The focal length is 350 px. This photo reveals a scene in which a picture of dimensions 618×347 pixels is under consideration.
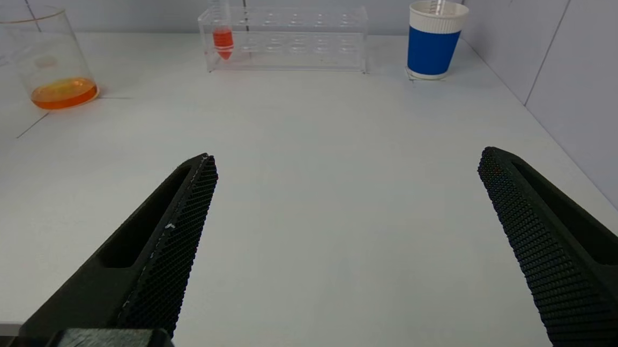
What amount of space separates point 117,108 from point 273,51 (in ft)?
0.768

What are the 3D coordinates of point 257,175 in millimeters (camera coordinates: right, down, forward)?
(-49, 2, 336)

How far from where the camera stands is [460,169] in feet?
1.112

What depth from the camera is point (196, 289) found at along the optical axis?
0.241m

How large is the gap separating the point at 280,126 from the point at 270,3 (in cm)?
35.3

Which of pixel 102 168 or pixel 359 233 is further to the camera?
pixel 102 168

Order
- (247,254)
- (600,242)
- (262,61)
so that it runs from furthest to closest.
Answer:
(262,61)
(247,254)
(600,242)

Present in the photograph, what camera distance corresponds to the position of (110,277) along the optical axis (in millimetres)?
75

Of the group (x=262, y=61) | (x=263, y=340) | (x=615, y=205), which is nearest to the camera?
(x=263, y=340)

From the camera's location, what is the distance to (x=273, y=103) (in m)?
0.446

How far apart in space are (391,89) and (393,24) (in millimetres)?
247

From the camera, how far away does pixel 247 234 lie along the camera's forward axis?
28.0cm

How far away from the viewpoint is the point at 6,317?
0.749 ft

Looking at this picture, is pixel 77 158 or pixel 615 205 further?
pixel 77 158

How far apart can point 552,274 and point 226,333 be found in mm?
189

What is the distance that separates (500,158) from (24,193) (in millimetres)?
384

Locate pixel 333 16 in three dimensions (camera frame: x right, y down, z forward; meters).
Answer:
(0.046, -0.290, 0.644)

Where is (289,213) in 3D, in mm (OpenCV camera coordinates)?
(-16, 34, 296)

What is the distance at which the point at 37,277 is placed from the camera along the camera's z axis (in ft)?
0.826

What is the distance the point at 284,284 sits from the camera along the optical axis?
243 millimetres

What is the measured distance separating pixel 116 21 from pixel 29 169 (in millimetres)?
437

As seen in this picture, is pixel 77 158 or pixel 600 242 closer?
pixel 600 242

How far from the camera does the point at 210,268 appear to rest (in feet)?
0.837
